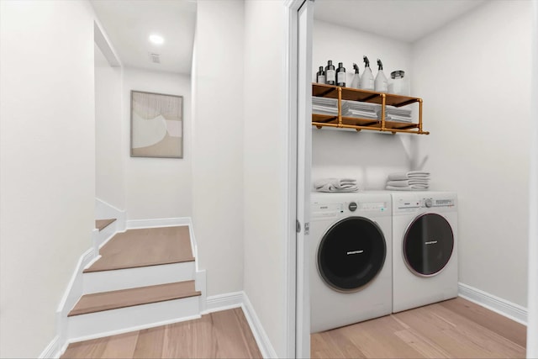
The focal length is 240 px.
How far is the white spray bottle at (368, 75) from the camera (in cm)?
216.4
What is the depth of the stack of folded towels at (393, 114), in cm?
224.2
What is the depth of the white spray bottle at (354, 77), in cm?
220.3
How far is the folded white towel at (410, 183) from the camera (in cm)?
222.3
